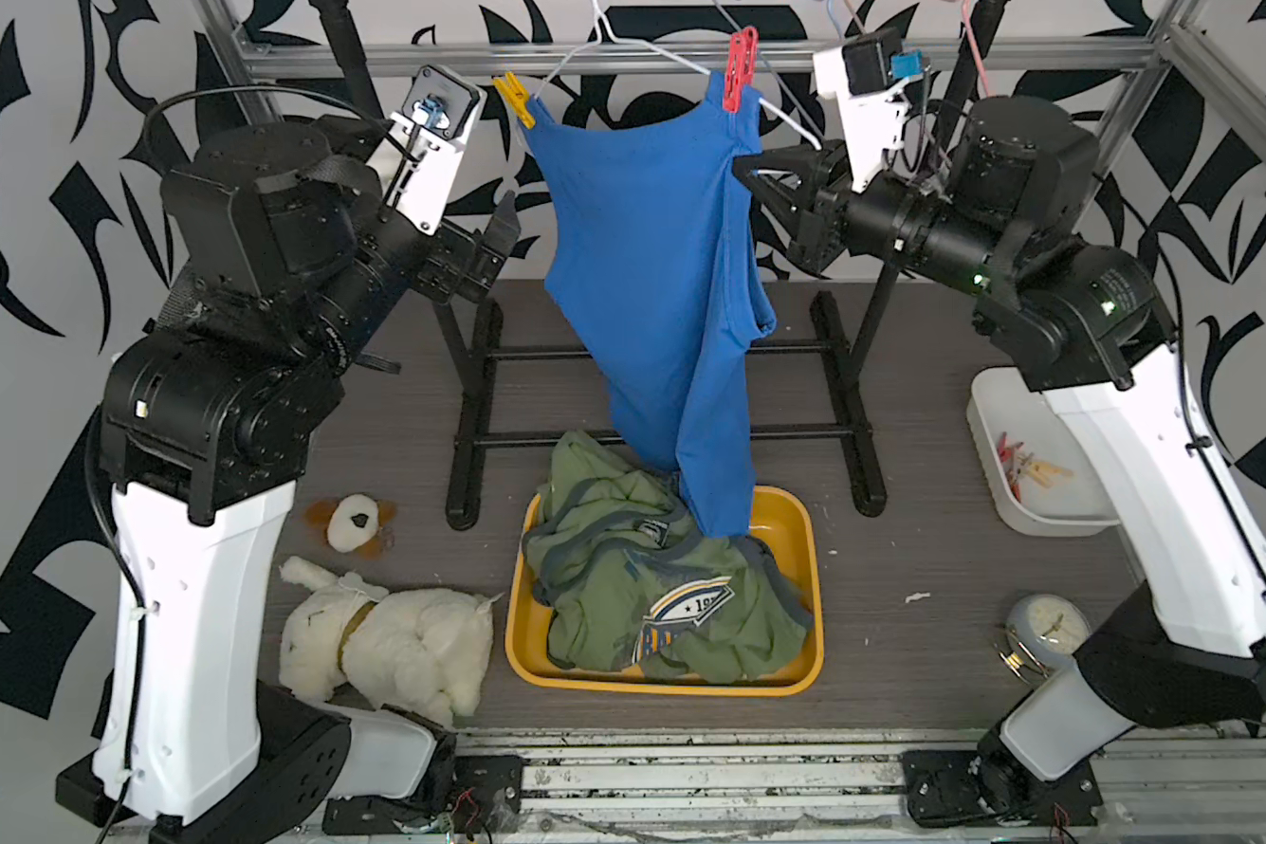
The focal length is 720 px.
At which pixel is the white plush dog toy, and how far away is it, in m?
(426, 652), 0.741 m
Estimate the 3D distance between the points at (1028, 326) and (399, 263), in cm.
36.1
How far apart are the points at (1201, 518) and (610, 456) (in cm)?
63.0
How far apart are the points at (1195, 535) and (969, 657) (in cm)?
51.8
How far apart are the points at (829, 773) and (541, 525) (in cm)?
42.1
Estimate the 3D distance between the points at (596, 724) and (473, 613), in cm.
18.7
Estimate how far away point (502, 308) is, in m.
1.18
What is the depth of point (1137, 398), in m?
0.40
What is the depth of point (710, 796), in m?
0.77
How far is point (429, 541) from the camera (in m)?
0.94
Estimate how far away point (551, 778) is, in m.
0.77
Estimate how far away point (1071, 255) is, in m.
0.45
